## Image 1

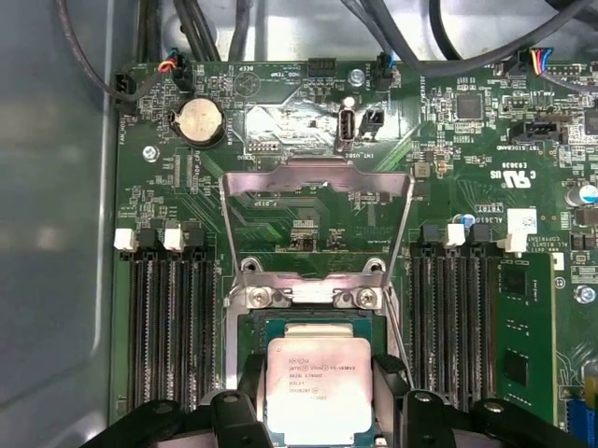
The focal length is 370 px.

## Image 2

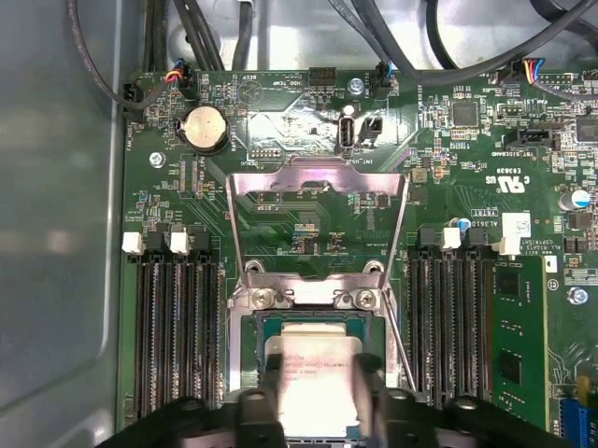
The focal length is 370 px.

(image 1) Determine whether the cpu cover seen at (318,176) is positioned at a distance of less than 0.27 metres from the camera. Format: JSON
{"answer": true}
